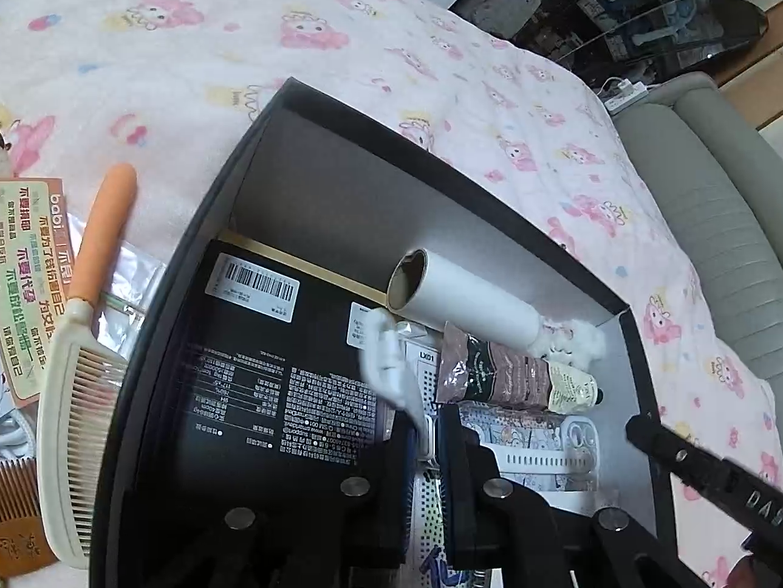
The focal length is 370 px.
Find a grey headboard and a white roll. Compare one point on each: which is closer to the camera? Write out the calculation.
Grey headboard: pixel (732, 264), depth ≈ 64.8 cm
White roll: pixel (465, 300), depth ≈ 22.0 cm
Comparison: 22.0 < 64.8
Closer to the camera: white roll
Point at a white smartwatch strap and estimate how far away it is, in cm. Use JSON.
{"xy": [389, 364], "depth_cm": 18.2}
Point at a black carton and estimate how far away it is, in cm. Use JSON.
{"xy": [282, 349], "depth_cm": 15.3}
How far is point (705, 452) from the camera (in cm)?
13.2
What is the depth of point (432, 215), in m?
0.204
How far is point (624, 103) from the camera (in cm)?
100.0
